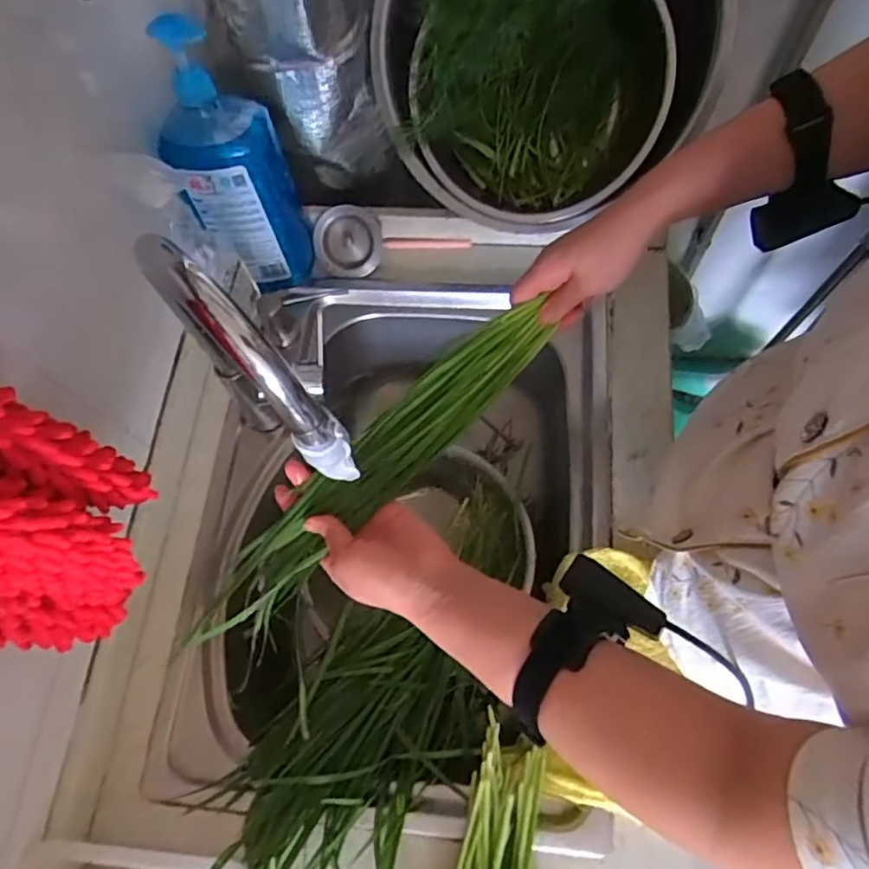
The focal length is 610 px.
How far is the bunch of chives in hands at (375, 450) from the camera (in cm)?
51.2
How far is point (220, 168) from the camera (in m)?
0.59
